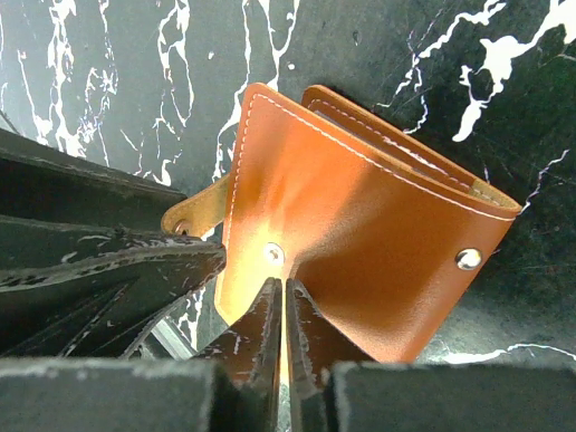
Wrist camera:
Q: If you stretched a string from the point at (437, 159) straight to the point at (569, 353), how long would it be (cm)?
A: 6.1 cm
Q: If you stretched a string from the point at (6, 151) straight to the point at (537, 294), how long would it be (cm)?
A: 13.6 cm
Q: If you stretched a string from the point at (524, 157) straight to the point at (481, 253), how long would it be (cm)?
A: 2.5 cm
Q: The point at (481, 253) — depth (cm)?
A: 10.8 cm
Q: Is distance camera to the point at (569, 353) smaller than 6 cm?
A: no
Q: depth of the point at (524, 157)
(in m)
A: 0.105 m
